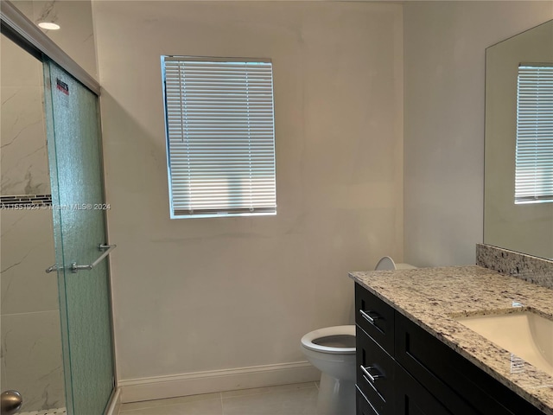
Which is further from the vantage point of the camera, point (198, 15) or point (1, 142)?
point (198, 15)

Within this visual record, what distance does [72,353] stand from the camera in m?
1.66

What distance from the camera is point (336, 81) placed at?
2482 mm

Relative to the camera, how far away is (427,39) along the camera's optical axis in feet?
7.34

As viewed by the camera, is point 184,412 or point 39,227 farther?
point 184,412

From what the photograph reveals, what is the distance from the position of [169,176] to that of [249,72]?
838 mm

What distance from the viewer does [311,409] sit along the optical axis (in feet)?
7.51

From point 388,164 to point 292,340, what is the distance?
137 centimetres

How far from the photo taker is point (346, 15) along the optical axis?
2.45 metres

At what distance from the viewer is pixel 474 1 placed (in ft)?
6.01

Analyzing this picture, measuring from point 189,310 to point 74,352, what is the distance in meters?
0.83

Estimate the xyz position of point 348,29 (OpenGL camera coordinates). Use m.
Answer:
(0.47, 1.16, -2.46)

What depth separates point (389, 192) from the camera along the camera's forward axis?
8.54 feet

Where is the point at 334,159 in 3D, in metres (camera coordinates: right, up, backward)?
(0.39, 0.32, -2.52)

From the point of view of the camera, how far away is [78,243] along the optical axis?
1792mm

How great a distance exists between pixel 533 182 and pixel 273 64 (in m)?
1.60

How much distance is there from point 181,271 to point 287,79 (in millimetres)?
1413

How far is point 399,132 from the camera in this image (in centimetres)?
257

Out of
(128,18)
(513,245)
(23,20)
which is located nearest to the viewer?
(23,20)

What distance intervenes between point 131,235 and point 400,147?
1869 millimetres

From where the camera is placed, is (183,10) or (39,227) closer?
(39,227)

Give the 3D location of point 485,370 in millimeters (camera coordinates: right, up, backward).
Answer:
(497, -388, -896)

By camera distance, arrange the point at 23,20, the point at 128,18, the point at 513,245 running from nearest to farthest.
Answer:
the point at 23,20 → the point at 513,245 → the point at 128,18
